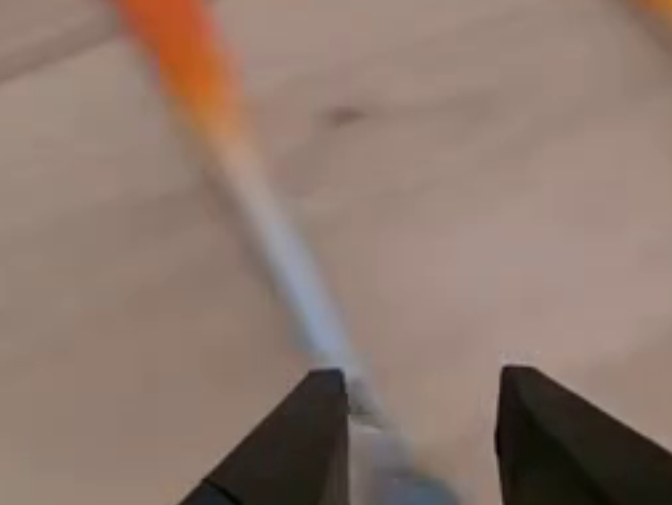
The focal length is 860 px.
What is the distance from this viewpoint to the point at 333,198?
6.49 inches

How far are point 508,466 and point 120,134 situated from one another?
0.10m

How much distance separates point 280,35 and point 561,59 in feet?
0.18

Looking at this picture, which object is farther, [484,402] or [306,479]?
[484,402]

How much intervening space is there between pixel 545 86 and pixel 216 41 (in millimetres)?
65

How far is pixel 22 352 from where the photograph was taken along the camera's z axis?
154 millimetres

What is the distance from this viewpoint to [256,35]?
164 millimetres

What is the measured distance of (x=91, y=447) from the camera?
0.510ft

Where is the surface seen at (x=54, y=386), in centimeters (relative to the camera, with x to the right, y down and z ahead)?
(-5.1, 2.4, 15.5)

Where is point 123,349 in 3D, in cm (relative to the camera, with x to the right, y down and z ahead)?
(-3.9, 1.8, 15.7)

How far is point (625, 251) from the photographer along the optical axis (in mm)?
174

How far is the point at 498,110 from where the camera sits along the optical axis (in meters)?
0.17

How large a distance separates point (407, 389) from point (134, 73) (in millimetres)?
78

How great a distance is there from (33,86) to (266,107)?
0.140 feet

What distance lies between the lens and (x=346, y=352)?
161 mm

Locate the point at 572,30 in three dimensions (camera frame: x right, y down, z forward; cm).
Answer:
(4.7, -4.4, 17.5)

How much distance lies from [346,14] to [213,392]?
76 millimetres

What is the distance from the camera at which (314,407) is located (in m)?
0.09

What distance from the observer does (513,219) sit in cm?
17.1
